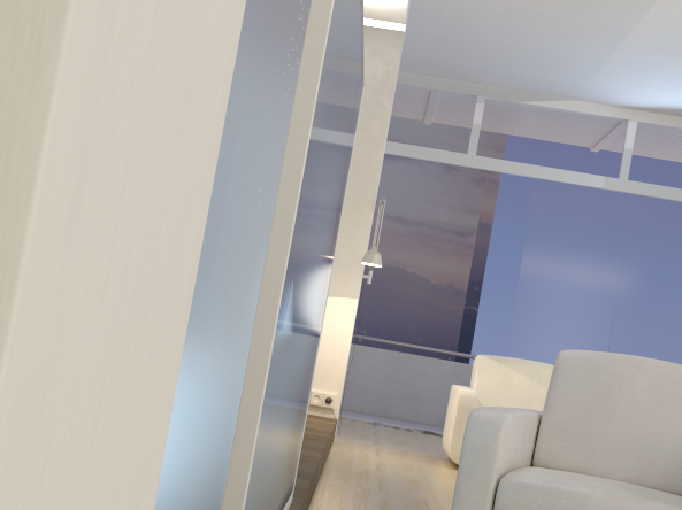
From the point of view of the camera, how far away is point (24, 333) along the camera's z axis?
376 mm

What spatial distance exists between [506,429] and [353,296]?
4.36 metres

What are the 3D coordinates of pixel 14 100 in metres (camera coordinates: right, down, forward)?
(-0.12, -0.06, 0.37)

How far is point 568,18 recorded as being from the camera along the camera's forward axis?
823 cm

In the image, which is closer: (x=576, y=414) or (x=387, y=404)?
(x=576, y=414)

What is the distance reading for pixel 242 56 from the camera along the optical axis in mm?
1737

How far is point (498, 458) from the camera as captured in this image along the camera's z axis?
338 centimetres

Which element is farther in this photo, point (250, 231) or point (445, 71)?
point (445, 71)

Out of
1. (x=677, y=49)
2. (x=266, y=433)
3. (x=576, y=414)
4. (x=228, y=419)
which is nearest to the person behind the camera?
(x=228, y=419)

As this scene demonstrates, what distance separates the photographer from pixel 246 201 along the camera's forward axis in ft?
5.62

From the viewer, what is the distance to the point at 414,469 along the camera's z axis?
663cm

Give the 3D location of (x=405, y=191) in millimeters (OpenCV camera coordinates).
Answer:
(1030, -1019, 16467)

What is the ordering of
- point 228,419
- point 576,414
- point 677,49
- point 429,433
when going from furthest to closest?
point 429,433 > point 677,49 > point 576,414 > point 228,419

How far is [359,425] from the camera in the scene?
974cm

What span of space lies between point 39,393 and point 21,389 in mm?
24

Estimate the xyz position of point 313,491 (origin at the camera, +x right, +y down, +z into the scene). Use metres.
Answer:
(-0.12, 1.06, 4.52)

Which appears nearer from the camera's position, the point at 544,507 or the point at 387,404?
the point at 544,507

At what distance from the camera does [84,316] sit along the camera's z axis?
45 centimetres

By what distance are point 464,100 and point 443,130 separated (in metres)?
6.68

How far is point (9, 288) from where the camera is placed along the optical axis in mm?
363

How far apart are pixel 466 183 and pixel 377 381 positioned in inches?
264

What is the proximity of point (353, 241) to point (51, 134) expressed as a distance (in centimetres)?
742

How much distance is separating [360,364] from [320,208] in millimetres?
9176
